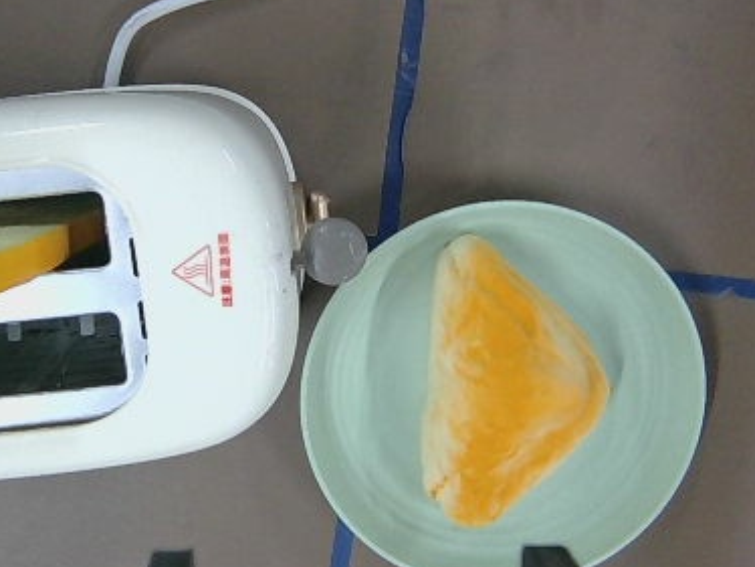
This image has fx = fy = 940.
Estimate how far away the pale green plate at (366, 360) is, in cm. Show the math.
Actual size ≈ 19.8 cm
Opposite edges: (308, 448), (697, 338)
Size in the image = √((697 − 308)² + (448 − 338)²) = 404 px
Distance = focal length × actual size / size in the image = 940 × 19.8 / 404 = 46.1 cm
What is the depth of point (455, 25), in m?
0.456
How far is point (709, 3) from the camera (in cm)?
45.3
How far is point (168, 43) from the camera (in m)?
0.458
